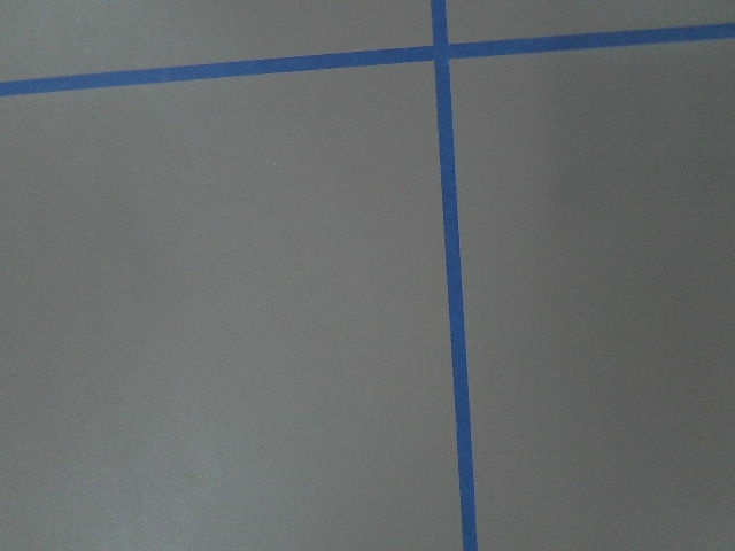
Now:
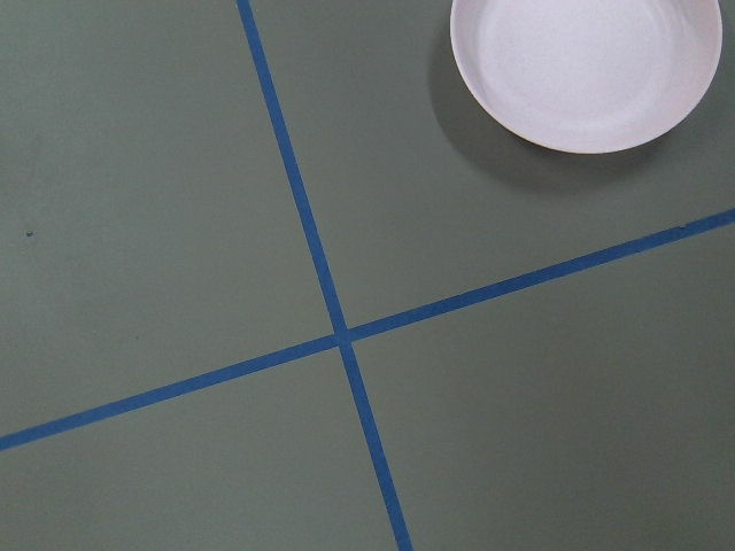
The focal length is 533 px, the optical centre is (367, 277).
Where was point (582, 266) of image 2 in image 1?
[722, 34]
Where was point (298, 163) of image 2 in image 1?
out of view
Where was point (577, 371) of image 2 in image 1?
[681, 145]
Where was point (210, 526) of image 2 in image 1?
[259, 217]
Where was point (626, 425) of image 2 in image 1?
[714, 212]
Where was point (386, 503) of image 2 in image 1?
[445, 234]
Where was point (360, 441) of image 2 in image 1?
[433, 166]
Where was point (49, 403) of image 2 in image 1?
[110, 52]
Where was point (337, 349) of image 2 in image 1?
[431, 63]
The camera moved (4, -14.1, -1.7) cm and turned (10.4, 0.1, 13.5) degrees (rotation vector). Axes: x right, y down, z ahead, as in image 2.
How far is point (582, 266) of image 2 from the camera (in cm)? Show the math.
Same point in image 1: (722, 34)
Lens distortion: small
With the camera's turn undone = (722, 34) rotated by (-10.4, -0.1, -13.5) degrees = (644, 74)
Disparity in y = 74 - 266 = -192 px
Pixels from centre = 74 - 277 = -203 px
Depth = (focal length * move down - pixels from centre * move ahead) / disparity = (533 * (-14.1) - (-203) * (-1.7)) / (-192) = (-7515.3 - 345.1) / (-192) = -7860.4 / (-192) = 40.9 cm
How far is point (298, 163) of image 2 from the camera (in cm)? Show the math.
Same point in image 1: out of view, so can't triangulate
Depth by eye ~ 42.5 cm
